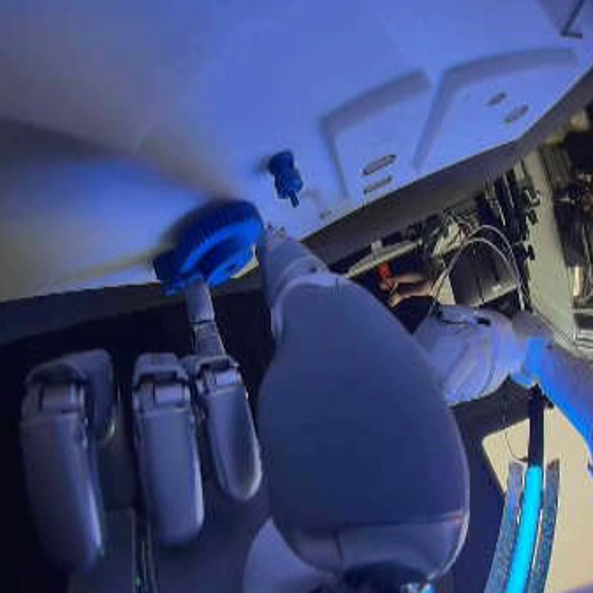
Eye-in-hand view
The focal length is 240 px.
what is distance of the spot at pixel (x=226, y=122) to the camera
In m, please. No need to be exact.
It's about 0.08 metres away.
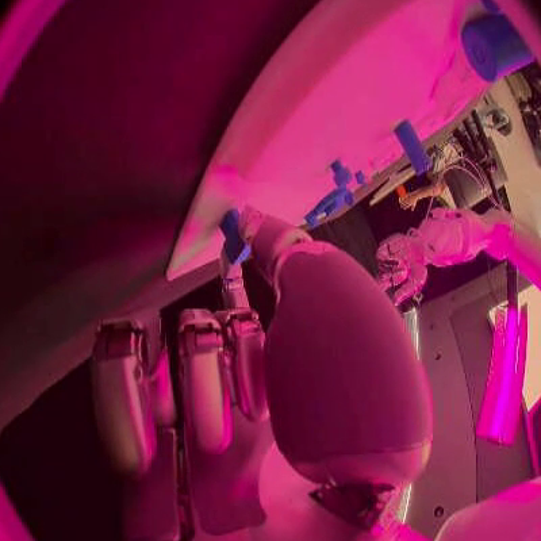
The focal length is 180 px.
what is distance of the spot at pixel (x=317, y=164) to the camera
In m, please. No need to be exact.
It's about 0.10 metres away.
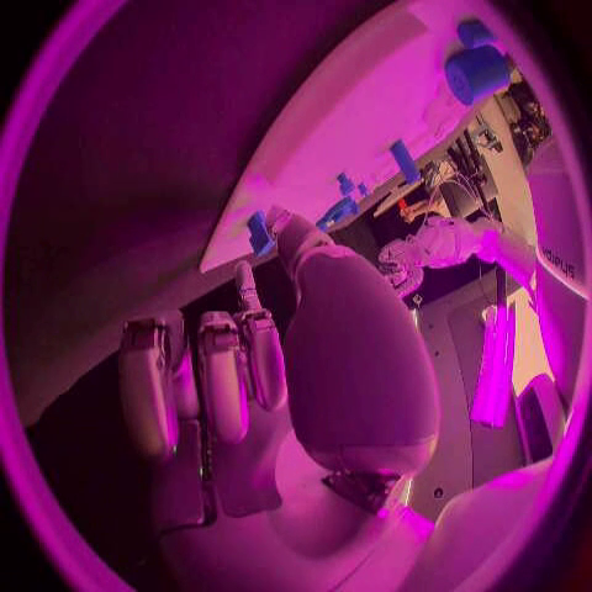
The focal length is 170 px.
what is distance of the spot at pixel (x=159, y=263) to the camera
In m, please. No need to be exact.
It's about 0.10 metres away.
